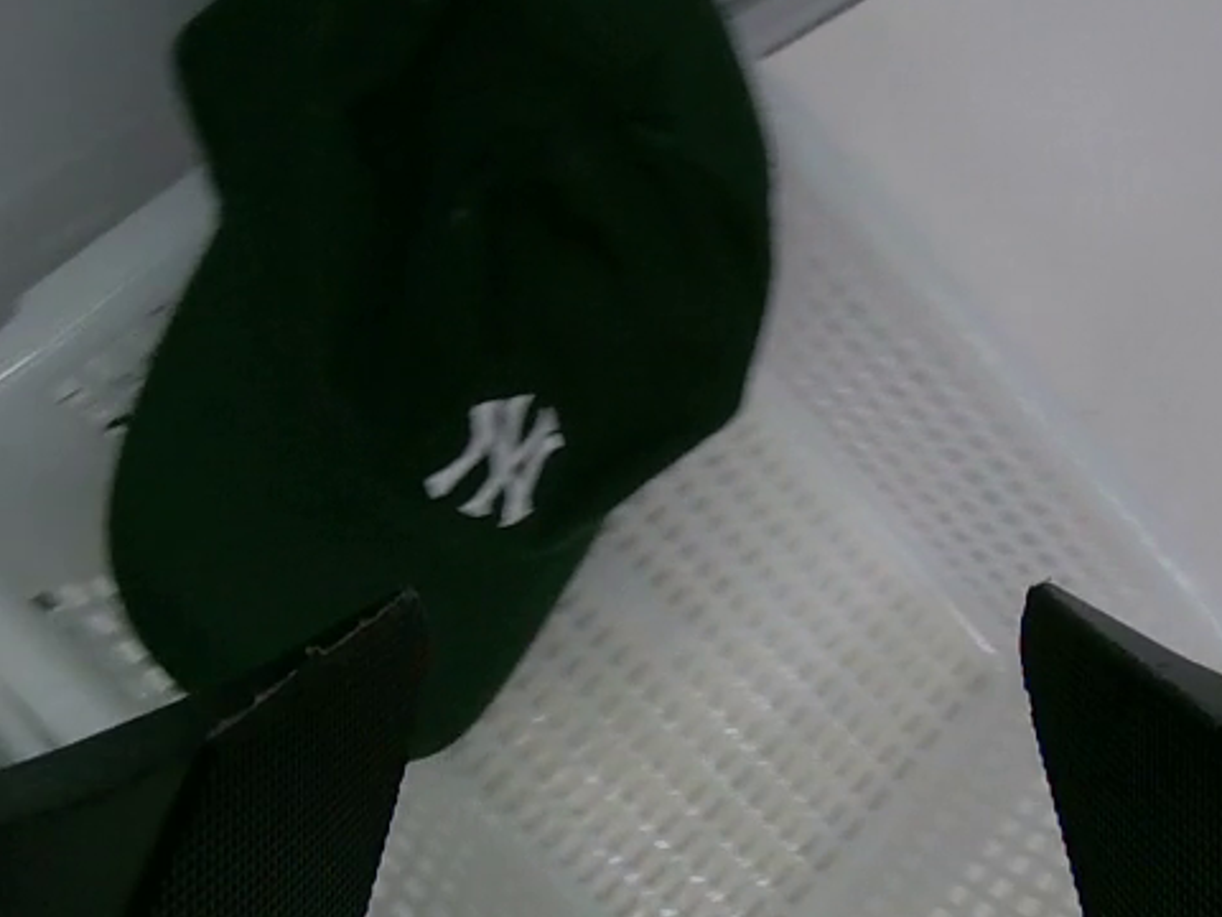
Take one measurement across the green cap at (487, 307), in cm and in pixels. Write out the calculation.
Real size ≈ 15.9 cm
Endpoints: (200, 264), (751, 347)
Size in the image = √((751 - 200)² + (347 - 264)²) = 557 px
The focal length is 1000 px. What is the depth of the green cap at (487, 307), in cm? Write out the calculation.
Distance = focal length · real size / size in the image = 1000 · 15.9 / 557 = 28.5 cm
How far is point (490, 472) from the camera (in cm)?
27.5
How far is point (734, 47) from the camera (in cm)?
28.9
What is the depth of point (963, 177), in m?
0.449
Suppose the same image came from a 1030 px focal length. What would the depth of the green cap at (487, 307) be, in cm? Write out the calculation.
Distance = focal length · real size / size in the image = 1030 · 15.9 / 557 = 29.4 cm
